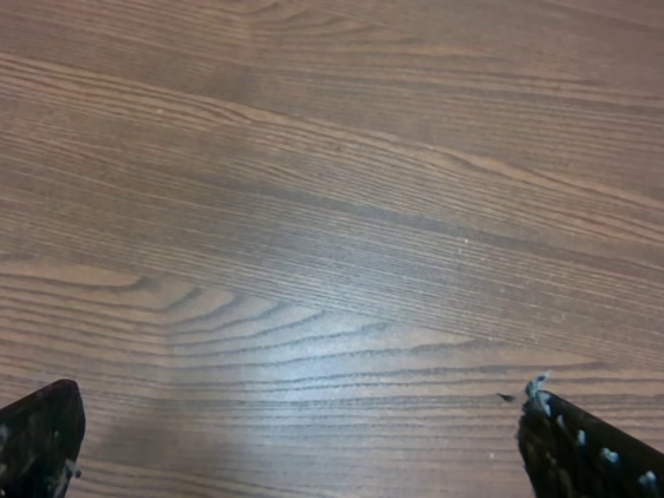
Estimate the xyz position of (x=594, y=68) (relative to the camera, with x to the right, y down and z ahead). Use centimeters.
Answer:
(26.9, -18.5, 47.1)

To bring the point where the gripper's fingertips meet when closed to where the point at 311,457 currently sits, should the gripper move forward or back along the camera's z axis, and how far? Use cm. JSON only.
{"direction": "forward", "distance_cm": 20.5}

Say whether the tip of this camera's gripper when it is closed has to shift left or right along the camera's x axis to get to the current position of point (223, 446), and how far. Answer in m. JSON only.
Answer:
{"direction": "left", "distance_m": 0.066}

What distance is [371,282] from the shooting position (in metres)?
0.35

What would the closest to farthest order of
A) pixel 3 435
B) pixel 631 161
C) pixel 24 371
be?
pixel 3 435
pixel 24 371
pixel 631 161

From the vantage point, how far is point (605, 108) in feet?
1.50

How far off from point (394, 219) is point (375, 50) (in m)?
0.17

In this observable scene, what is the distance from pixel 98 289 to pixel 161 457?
12.1 cm

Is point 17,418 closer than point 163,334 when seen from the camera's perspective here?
Yes

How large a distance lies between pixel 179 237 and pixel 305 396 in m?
0.15

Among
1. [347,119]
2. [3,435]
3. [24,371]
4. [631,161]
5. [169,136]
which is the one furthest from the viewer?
[631,161]

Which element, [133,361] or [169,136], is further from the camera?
[169,136]

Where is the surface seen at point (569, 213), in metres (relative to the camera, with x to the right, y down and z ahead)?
(0.209, -0.031, 0.406)

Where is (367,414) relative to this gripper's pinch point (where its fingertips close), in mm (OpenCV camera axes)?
(30, 82, 221)

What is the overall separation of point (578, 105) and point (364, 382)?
346 millimetres

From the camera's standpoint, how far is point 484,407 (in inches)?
13.17

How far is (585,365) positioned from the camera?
1.186 feet

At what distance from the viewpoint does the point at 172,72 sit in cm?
37.3

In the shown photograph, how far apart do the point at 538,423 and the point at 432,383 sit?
0.25 m

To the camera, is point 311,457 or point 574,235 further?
point 574,235

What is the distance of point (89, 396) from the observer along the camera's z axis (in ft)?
0.93

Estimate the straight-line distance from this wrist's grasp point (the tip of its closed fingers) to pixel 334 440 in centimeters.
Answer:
23.3

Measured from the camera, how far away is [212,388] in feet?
0.99

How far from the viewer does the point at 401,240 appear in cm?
36.5

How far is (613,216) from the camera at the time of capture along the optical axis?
1.359 feet

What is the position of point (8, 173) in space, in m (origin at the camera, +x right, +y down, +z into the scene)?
(-0.239, -0.056, 0.319)

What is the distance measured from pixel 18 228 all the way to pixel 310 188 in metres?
0.22
